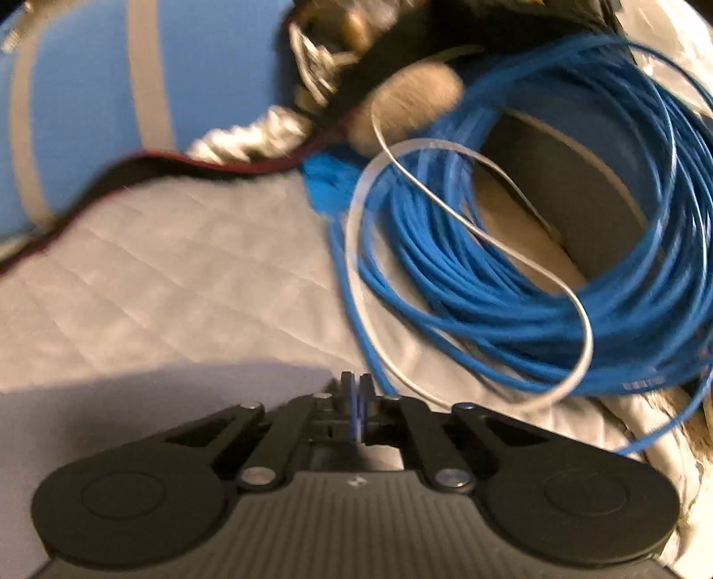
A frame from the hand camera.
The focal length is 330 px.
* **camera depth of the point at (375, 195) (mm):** 260
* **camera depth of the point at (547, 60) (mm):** 171
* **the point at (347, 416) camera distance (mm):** 100
